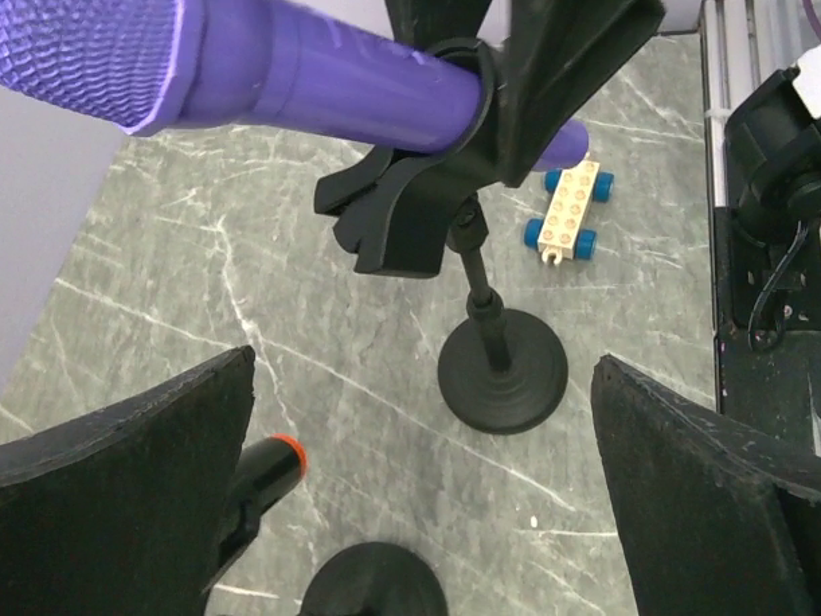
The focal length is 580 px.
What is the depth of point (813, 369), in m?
0.445
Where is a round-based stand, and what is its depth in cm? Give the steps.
Pixel: (503, 401)
Edge pixels: (441, 389), (566, 357)
Size in the image = sqrt((566 - 441)^2 + (389 - 357)^2) = 129 px
Actual size ≈ 10.9 cm
Depth = focal length * actual size / size in the image = 580 * 10.9 / 129 = 49.0 cm
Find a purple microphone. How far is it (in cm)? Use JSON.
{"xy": [159, 50], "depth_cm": 13.0}
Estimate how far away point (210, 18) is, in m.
0.135
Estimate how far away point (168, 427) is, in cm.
10.4
